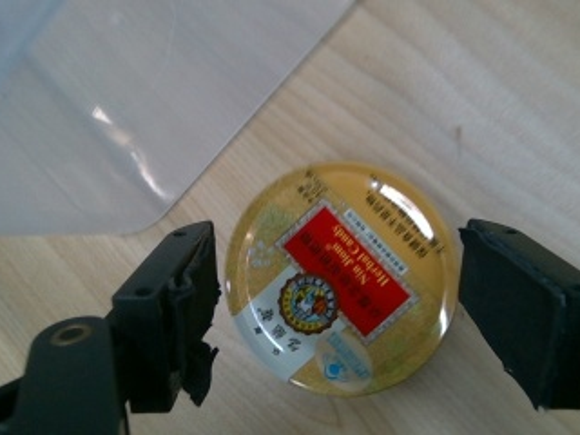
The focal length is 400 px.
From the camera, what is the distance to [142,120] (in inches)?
6.25

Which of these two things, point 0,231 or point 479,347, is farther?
point 0,231

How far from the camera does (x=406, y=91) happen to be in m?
0.138

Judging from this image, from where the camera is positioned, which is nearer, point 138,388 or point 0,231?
point 138,388

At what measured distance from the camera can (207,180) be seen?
151 mm

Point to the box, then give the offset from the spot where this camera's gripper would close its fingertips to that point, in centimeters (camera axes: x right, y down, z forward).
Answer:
[104,109], offset (-8.9, -5.1, 5.1)

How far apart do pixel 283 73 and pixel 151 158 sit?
6.1 cm

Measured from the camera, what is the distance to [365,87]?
0.141m

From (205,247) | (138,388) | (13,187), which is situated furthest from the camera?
(13,187)

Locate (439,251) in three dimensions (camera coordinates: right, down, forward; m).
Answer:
(0.042, 0.010, 0.110)

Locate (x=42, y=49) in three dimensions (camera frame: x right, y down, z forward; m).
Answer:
(-0.106, -0.072, 0.173)

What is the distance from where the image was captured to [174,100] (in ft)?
0.513

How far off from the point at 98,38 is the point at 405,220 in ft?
0.480

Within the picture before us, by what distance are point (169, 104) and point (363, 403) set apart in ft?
0.433

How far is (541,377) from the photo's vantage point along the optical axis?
0.066 metres

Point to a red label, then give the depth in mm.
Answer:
(348, 270), 114 mm

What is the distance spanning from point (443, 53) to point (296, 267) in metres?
0.091

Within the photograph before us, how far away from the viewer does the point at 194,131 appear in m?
0.153

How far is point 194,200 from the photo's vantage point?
151 mm
